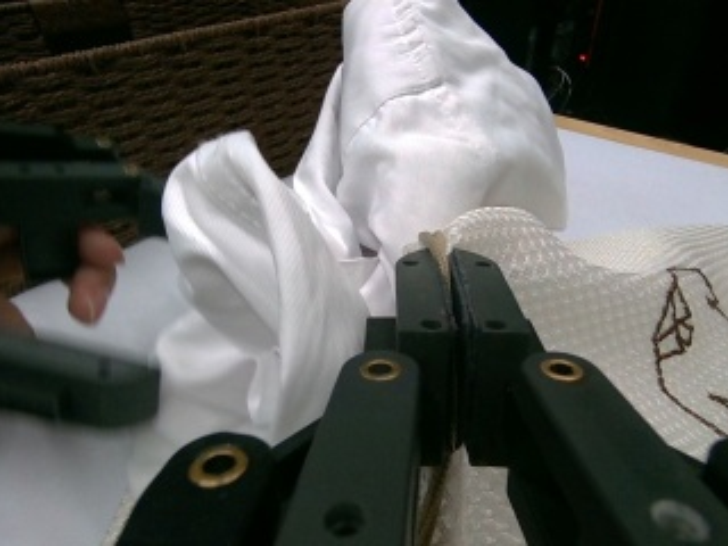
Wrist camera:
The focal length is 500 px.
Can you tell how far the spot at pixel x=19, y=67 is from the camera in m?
0.272 m.
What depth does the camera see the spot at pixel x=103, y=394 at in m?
0.132 m.
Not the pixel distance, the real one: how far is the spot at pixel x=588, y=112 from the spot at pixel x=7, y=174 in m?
1.936 m.
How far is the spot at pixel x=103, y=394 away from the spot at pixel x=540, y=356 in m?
0.112 m.
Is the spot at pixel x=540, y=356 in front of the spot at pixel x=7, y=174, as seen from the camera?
Yes.
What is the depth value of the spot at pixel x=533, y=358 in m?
0.072 m.
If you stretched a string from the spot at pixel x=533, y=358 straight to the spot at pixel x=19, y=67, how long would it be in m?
0.311 m.
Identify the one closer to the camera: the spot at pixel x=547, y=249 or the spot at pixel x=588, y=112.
The spot at pixel x=547, y=249.
